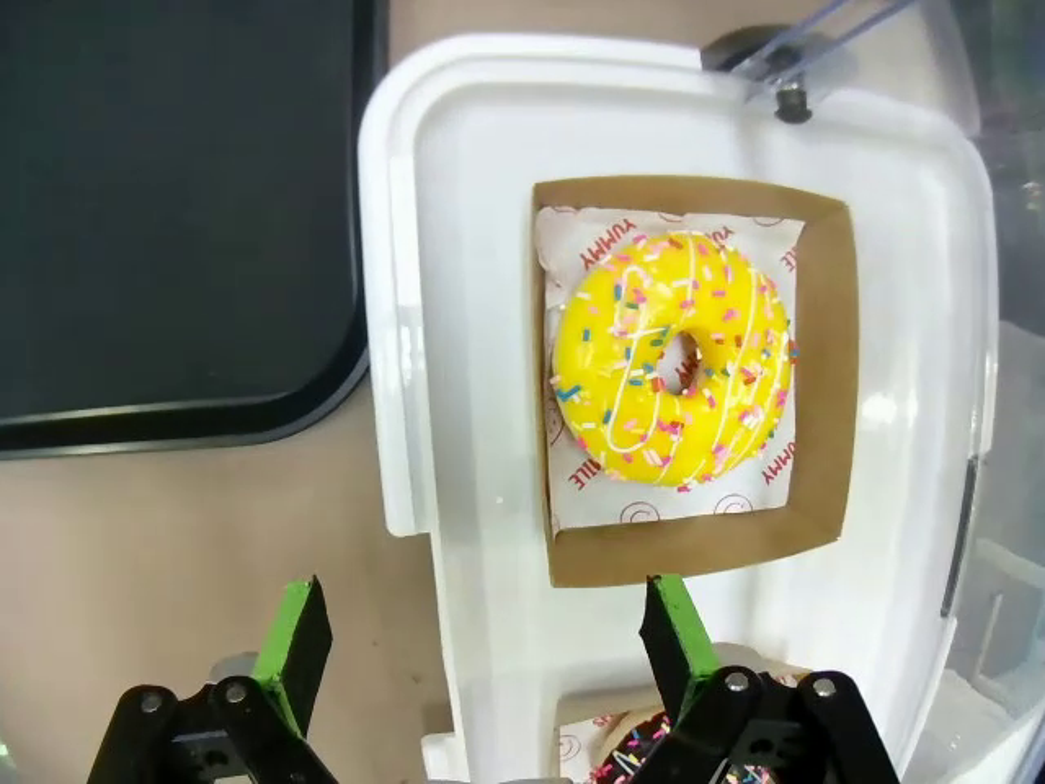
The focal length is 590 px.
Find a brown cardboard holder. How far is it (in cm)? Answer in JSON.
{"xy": [618, 554], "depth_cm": 22.2}
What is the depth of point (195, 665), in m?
0.23
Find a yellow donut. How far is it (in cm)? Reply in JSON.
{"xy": [673, 285], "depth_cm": 18.9}
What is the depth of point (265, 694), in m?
0.09
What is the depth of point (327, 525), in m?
0.23
